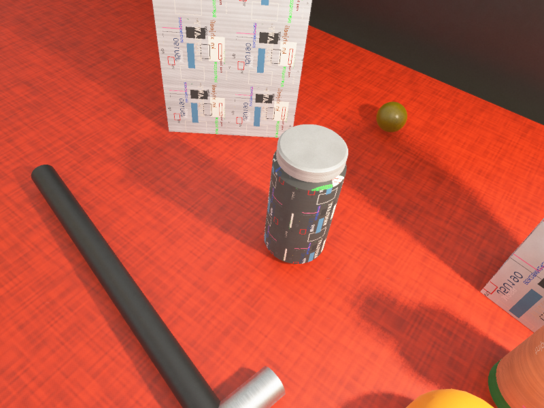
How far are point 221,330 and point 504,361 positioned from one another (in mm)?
238

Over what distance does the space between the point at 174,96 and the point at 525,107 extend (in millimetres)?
552

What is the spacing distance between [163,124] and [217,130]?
0.072 metres

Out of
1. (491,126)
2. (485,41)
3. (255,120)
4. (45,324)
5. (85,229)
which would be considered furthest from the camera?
(485,41)

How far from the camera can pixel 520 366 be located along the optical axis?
0.329 meters

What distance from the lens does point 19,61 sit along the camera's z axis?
0.623 metres

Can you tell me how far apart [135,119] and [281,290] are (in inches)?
11.98

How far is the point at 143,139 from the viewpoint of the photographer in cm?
53.6

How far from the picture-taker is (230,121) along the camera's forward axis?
538 millimetres

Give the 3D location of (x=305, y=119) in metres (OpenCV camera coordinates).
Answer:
(0.046, -0.115, 0.589)

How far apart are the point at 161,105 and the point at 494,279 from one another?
0.448 m

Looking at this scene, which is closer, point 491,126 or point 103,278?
point 103,278

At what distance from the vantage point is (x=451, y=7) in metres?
0.673

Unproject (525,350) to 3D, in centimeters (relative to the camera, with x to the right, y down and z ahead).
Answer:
(19.2, 11.1, 32.7)

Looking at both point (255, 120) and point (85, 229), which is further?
point (255, 120)

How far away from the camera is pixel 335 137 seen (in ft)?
1.188

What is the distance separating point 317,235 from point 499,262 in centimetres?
20.8

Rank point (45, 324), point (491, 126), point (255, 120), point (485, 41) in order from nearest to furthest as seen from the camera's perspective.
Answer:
point (45, 324), point (255, 120), point (491, 126), point (485, 41)

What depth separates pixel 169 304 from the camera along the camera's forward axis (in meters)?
0.395

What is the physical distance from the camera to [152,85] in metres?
0.611

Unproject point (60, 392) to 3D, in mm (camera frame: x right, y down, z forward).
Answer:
(-166, 148, 339)

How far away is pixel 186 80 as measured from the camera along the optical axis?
0.493m

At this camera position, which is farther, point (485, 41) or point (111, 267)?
point (485, 41)
